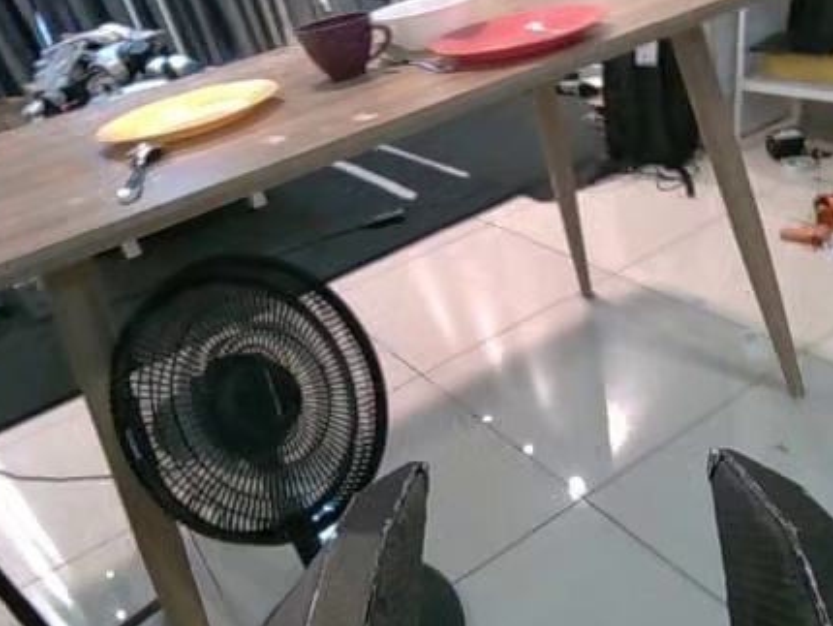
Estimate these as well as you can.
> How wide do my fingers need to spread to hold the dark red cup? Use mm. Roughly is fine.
~79 millimeters.
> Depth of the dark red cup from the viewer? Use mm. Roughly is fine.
~898 millimeters.
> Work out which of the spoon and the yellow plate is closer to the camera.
The spoon.
